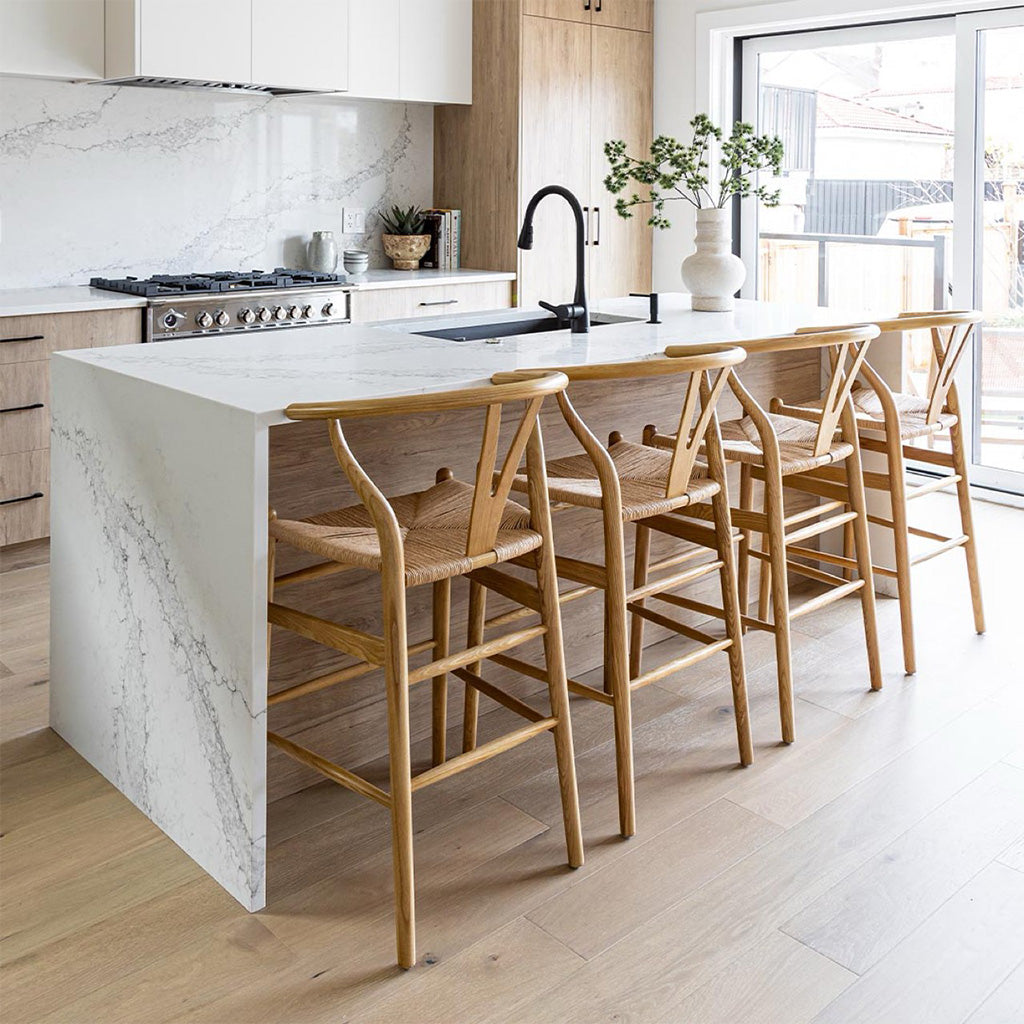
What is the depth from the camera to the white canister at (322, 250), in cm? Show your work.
Edges: (322, 230), (322, 274)
Actual span across the line of sight: about 18.6 cm
Span in the image = 274 - 230 = 44 px
Focal length: about 1210 px
Distance from the camera = focal length * actual span / span in the image = 1210 * 18.6 / 44 = 511.5 cm
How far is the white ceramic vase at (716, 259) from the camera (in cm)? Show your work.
Edges: (711, 208), (714, 312)
Actual span across the line of sight: about 29.4 cm
Span in the image = sqrt((714 - 711)^2 + (312 - 208)^2) = 104 px
Distance from the camera = focal length * actual span / span in the image = 1210 * 29.4 / 104 = 342.1 cm
